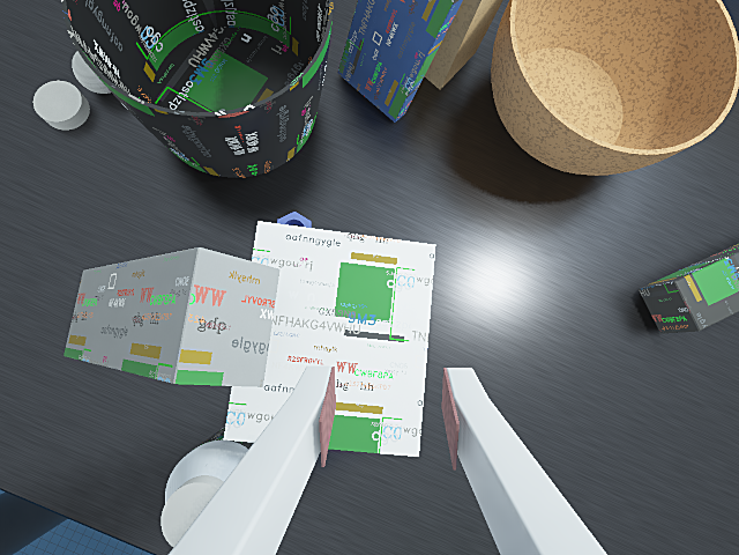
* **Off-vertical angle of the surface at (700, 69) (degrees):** 8
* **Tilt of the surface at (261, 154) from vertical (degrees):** 6
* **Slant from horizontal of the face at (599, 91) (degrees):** 0
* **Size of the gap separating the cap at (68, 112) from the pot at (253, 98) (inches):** 1.7
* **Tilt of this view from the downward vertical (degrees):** 12
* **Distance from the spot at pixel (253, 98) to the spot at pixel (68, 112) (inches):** 5.4
